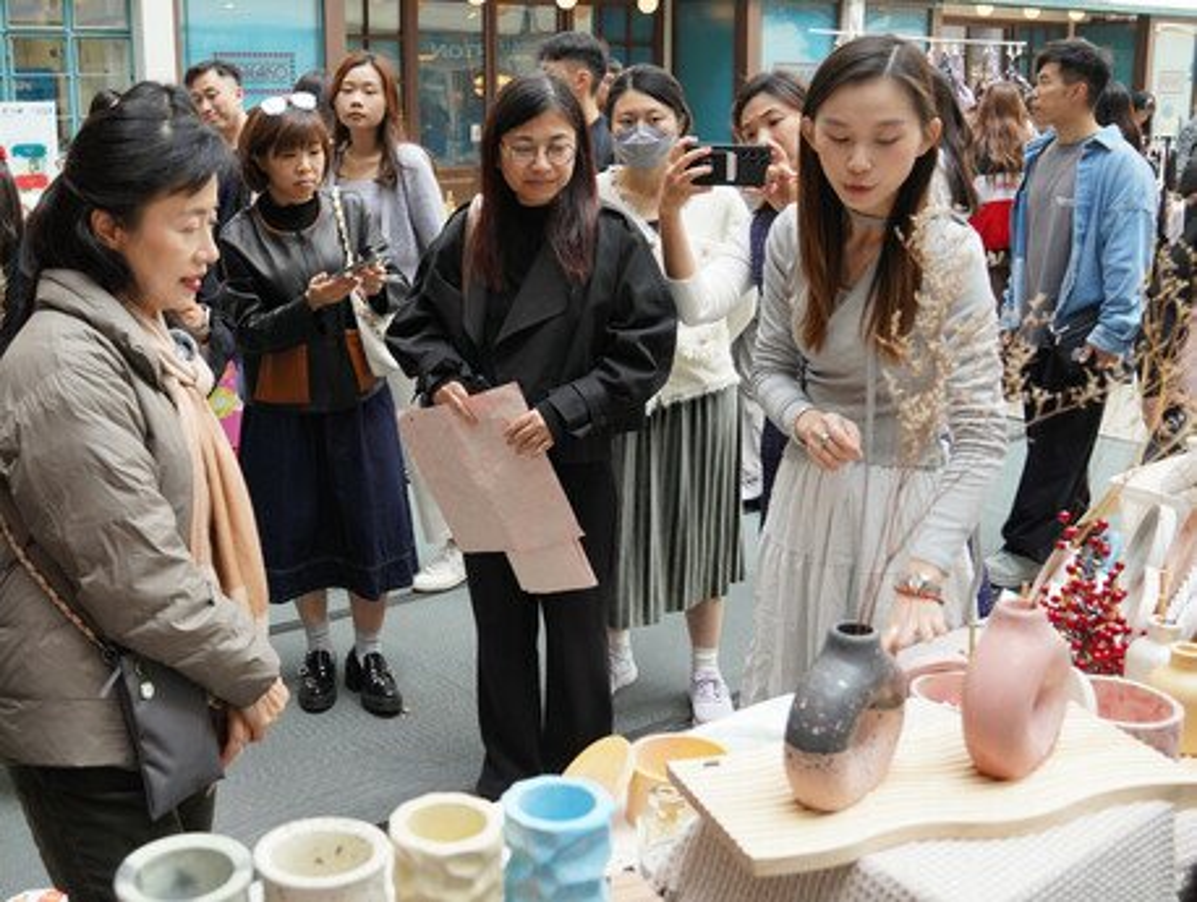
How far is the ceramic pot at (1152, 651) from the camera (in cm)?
150.7
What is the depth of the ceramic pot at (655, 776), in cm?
142.2
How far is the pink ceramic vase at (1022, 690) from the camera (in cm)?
111.8
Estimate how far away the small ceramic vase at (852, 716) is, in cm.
104.8
